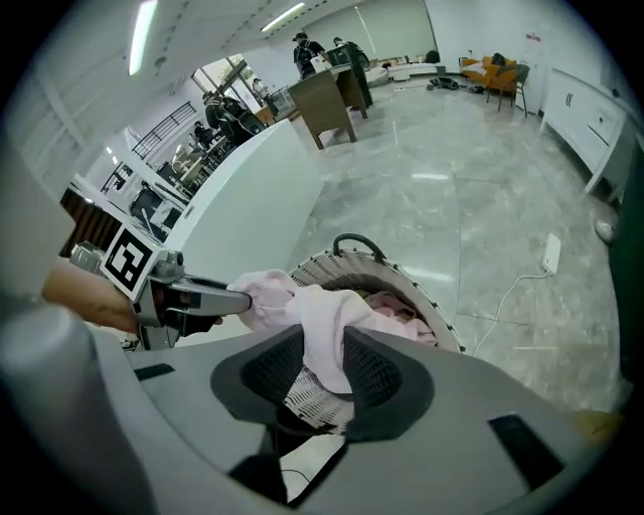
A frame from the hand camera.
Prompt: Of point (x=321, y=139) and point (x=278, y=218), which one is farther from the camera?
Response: Looks like point (x=321, y=139).

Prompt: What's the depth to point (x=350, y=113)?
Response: Roughly 194.6 centimeters.

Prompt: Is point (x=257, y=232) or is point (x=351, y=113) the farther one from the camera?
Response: Looks like point (x=351, y=113).

